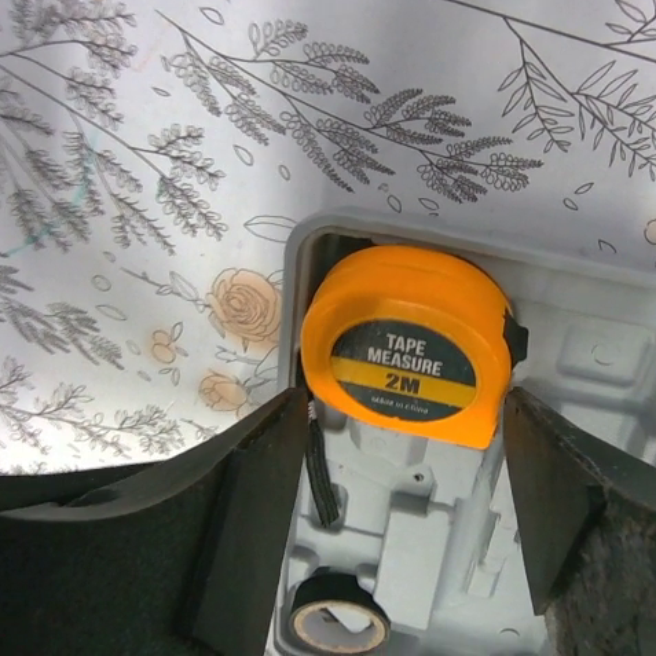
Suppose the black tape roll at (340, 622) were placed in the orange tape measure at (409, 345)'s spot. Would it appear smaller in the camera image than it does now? no
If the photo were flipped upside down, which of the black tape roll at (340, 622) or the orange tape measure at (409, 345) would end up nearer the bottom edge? the orange tape measure
